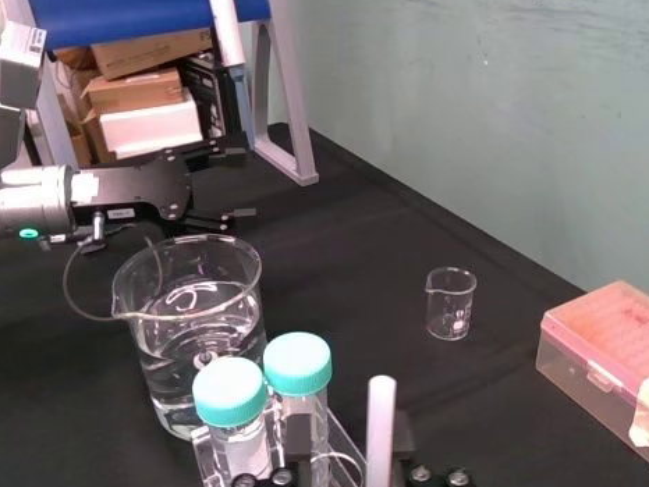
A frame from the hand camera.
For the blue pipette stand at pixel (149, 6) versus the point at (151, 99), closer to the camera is the blue pipette stand at pixel (149, 6).
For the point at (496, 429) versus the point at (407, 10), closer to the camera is the point at (496, 429).
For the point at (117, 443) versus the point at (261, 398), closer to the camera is the point at (261, 398).
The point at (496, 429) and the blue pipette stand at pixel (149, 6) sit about 54 cm from each other.
